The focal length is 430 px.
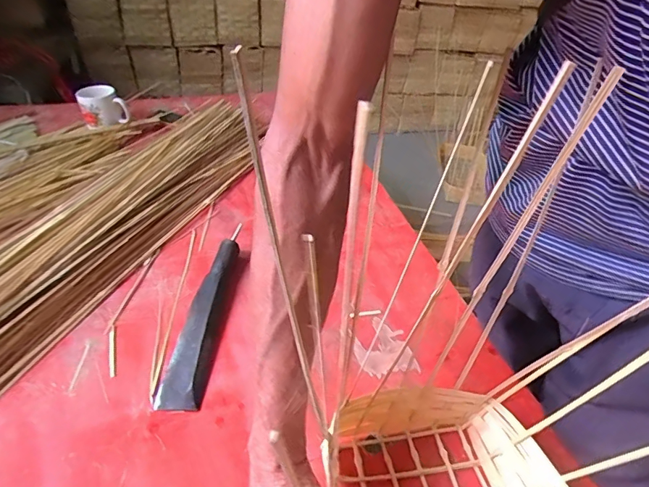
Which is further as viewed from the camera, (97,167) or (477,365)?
(97,167)

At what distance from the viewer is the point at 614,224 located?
1.053ft

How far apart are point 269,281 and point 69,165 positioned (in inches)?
28.39

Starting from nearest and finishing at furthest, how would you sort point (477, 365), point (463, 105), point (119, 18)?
point (477, 365)
point (119, 18)
point (463, 105)

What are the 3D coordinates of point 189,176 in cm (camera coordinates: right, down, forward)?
(-25.4, -12.6, 80.5)

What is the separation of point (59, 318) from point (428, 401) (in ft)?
1.603

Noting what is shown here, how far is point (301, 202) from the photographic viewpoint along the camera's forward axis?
318 millimetres

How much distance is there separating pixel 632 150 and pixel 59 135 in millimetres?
1046

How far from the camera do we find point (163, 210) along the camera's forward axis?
74.5 cm

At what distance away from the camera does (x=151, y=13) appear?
1666 millimetres

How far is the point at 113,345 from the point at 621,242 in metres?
0.570

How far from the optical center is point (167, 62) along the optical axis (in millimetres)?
1763

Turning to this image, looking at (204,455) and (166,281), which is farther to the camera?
(166,281)

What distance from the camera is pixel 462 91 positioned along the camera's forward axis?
6.610 feet

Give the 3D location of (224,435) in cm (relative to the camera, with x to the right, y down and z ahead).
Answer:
(-11.5, 21.9, 49.0)

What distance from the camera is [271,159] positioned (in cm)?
31.5

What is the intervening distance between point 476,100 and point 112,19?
158.9 cm

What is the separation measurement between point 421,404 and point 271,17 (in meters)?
1.685

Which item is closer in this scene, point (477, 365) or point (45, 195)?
point (477, 365)

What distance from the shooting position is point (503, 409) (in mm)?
455

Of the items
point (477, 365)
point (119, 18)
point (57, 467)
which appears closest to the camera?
point (57, 467)

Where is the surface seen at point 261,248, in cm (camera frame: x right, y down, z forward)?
(-4.7, 0.4, 32.1)

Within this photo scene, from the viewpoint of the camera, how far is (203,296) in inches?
24.42
